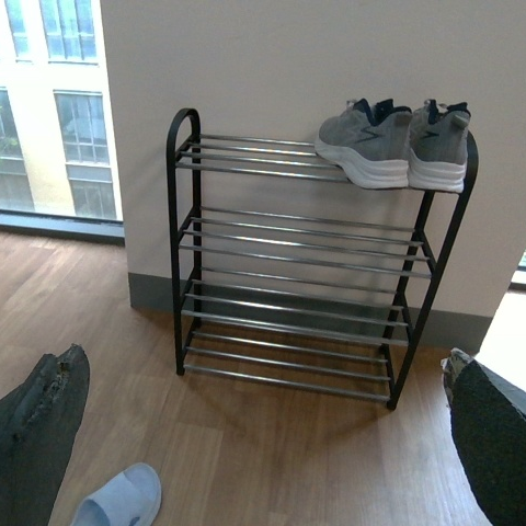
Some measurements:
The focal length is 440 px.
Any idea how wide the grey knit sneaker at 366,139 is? Roughly 13.7 cm.
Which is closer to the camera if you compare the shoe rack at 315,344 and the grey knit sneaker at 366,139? The grey knit sneaker.
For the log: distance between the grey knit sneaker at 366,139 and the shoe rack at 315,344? Roughly 55.9 cm.
